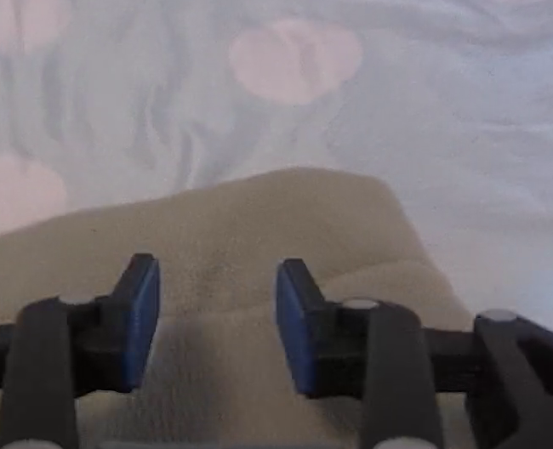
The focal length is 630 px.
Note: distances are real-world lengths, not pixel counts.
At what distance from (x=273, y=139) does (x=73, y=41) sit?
142mm

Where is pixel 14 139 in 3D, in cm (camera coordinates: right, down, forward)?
(-13.6, -4.2, 31.3)

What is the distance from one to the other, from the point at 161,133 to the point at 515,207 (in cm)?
17.7

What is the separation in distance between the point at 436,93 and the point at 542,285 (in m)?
0.119

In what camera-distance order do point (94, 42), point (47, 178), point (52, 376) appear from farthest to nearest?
point (94, 42) → point (47, 178) → point (52, 376)

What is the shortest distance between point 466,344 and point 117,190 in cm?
22.9

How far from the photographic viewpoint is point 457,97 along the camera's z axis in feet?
1.066

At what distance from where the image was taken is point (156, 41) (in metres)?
0.353

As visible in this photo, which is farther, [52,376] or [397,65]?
[397,65]

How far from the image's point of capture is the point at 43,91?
33.2 centimetres

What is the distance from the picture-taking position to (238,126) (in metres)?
0.316

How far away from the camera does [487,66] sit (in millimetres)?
339

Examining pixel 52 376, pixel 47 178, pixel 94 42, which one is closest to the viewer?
pixel 52 376

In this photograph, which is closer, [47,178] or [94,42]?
[47,178]

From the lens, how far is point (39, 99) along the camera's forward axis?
33.0cm

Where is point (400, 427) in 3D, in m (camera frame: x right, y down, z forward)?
(0.014, 0.023, 0.069)

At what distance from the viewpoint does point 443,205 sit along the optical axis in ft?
0.947

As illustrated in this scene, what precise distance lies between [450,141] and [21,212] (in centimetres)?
21.1

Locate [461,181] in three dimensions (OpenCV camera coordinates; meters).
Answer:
(0.088, -0.019, 0.296)

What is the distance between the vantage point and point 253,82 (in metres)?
0.332

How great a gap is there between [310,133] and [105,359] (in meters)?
0.234

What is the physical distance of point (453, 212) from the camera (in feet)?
0.940
